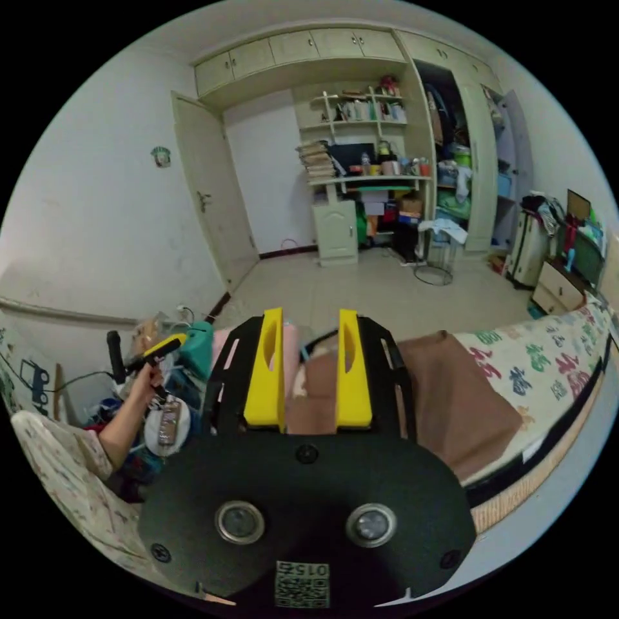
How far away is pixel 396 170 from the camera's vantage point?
1.35m

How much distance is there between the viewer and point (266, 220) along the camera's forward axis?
245.0 centimetres

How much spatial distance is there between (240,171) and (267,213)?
73.4cm

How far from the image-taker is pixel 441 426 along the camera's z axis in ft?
0.63

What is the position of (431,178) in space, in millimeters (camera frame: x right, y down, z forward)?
(1264, -1382, 1285)

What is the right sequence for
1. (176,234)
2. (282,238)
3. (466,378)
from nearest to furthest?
(466,378) → (176,234) → (282,238)

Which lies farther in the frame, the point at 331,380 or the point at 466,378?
the point at 331,380

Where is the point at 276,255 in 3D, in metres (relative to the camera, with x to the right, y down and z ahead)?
(-0.470, -0.961, 2.795)

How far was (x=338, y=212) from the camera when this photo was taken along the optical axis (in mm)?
1715

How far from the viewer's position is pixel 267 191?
85.75 inches

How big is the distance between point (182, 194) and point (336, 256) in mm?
1738

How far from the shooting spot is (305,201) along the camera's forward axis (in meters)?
2.23

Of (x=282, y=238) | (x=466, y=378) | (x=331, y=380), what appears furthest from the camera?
(x=282, y=238)

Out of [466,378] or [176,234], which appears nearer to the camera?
[466,378]

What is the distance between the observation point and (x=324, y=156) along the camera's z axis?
138.9 centimetres

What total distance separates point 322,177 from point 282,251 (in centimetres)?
138.8

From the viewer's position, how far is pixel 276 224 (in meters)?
2.48

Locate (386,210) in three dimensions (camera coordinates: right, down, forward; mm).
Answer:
(966, -1263, 1876)

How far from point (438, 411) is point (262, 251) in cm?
296.7

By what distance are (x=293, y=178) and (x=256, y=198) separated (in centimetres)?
59.3

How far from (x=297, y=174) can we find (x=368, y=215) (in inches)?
43.29

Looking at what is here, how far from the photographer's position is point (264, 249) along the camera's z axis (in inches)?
108.85
